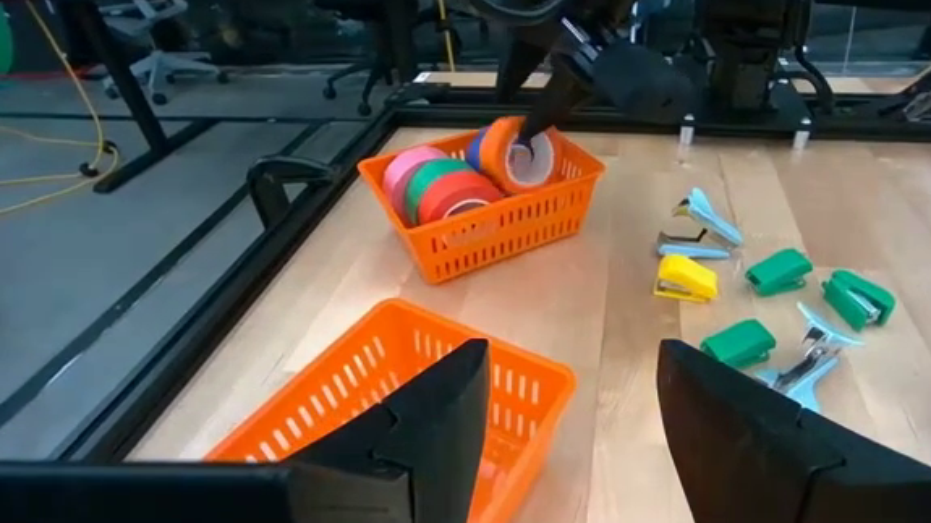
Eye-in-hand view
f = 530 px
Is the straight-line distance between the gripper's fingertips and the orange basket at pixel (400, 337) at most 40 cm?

yes

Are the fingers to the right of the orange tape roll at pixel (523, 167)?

yes

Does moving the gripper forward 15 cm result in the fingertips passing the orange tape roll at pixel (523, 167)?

no

